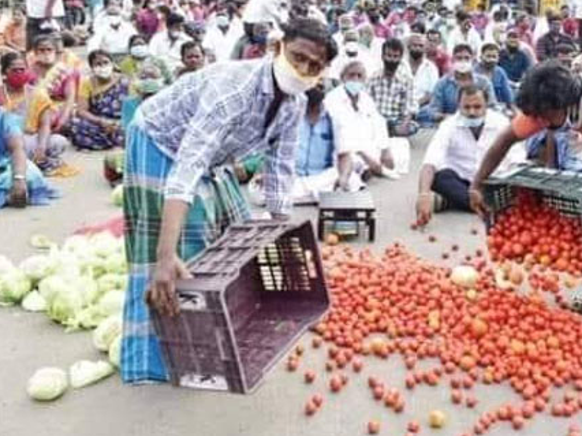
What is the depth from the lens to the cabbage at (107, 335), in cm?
442.6
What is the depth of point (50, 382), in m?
3.98
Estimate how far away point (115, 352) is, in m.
4.26
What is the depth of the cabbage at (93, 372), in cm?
413.7
